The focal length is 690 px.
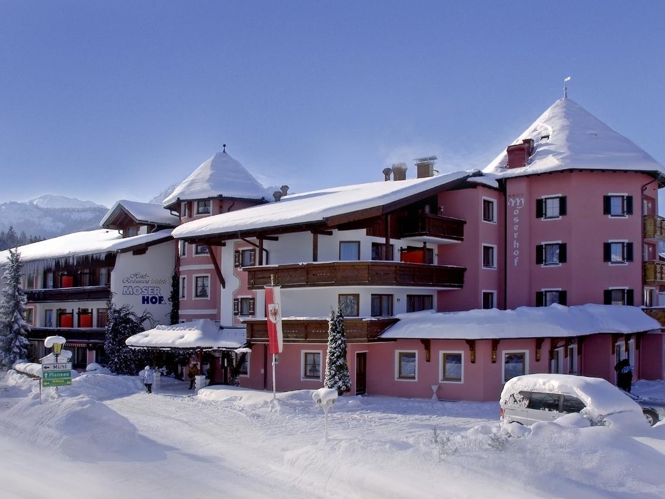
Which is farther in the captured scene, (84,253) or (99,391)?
(84,253)

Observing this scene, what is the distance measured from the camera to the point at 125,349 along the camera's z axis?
127 feet

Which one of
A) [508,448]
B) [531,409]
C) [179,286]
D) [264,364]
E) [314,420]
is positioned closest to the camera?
[508,448]

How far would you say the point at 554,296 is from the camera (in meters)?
34.5

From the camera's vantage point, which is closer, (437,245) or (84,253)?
(437,245)

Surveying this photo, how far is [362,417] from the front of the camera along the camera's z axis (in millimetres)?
23909

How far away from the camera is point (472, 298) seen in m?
34.0

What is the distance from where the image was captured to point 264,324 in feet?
102

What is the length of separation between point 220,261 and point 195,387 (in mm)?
7352

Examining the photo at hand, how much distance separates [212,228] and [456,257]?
40.6 feet

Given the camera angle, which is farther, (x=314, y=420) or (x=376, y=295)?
(x=376, y=295)

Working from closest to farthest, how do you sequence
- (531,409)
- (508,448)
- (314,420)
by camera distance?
1. (508,448)
2. (531,409)
3. (314,420)

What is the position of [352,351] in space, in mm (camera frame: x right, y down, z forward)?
(889, 4415, 29772)

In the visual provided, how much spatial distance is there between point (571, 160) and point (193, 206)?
22.3 meters

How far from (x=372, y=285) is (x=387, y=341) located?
2697mm

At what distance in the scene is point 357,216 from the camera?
95.3 feet

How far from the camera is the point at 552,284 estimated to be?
34627 mm

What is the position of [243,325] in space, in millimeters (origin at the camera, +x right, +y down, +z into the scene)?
(-4576, 3915, 35412)

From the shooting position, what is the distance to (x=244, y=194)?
42018 mm

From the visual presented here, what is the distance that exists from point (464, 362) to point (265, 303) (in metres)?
9.59

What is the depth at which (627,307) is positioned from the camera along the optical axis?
1311 inches

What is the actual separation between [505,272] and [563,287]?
3083 mm

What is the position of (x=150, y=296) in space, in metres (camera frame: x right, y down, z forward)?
(-11.22, 2.88, 42.38)
